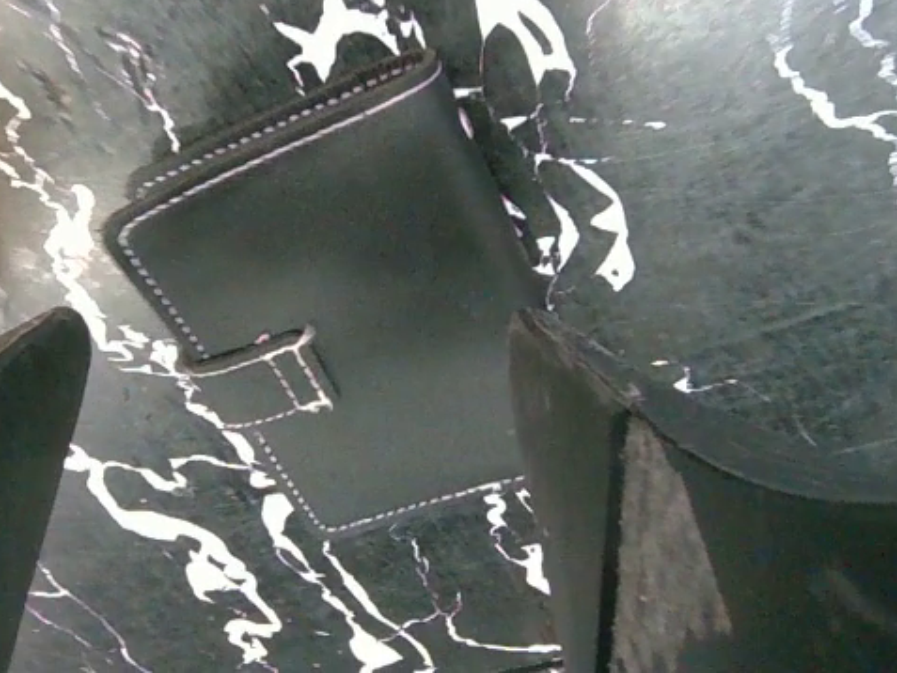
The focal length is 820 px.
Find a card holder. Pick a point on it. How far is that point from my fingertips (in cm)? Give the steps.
Where the fingertips would meet: at (291, 327), depth ≈ 14.9 cm
Card holder: at (313, 245), depth ≈ 16.3 cm
Forward = object depth - fingertip depth = 16.3 - 14.9 = 1.4 cm
Right of the fingertips ≈ 0.4 cm
Down from the fingertips ≈ -1.5 cm
Straight-line distance = sqrt(forward^2 + right^2 + down^2) = sqrt(1.4^2 + 0.4^2 + (-1.5)^2) = 2.1 cm
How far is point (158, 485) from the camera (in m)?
0.243
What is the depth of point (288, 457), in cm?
19.2
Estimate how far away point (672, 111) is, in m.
0.166
